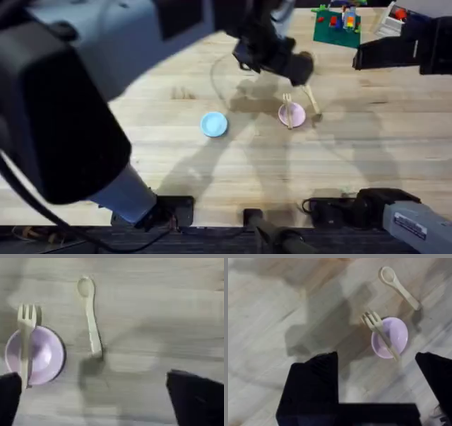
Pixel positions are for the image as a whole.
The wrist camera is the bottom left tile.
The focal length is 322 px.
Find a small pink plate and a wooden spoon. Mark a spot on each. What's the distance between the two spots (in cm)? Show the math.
Small pink plate: at (44, 354), depth ≈ 43.3 cm
Wooden spoon: at (90, 314), depth ≈ 42.8 cm
Gap in the image plane ≈ 8.1 cm
Depth gap = 43.3 - 42.8 = 0.5 cm
Total distance = sqrt(gap in the image plane^2 + depth gap^2) = sqrt(8.1^2 + 0.5^2) = 8.1 cm
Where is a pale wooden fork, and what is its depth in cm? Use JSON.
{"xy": [24, 342], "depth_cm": 42.4}
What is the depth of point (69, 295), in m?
0.433
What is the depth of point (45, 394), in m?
0.441
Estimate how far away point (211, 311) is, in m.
0.419
